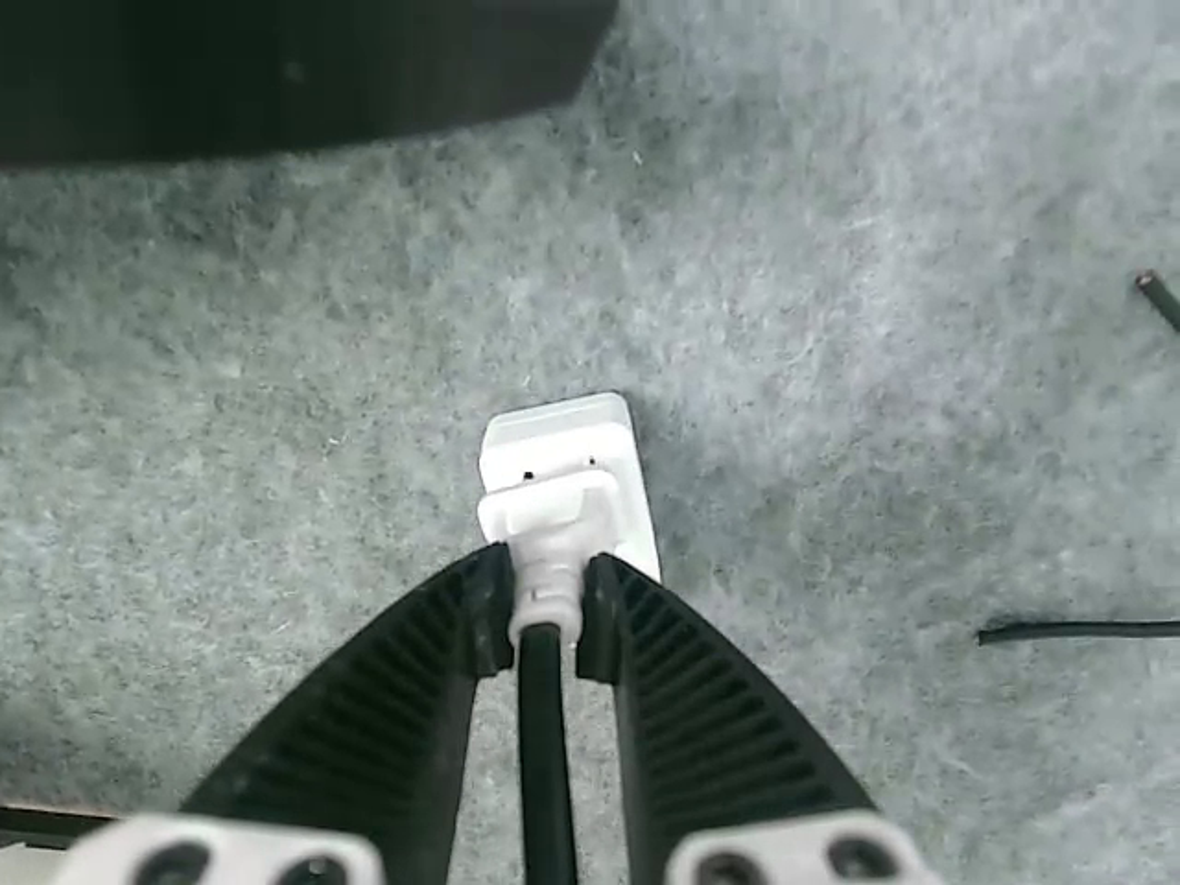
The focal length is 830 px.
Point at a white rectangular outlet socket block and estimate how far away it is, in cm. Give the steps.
Location: (535, 450)
Endpoints: (481, 515), (642, 484)
Size in the image = √((642 − 481)² + (515 − 484)²) = 164 px
Physical size ≈ 3.1 cm
Depth = focal length × physical size ÷ size in the image = 830 × 3.1 ÷ 164 = 15.7 cm
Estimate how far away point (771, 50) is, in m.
0.146
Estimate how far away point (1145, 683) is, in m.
0.205
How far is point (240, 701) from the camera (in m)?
0.198
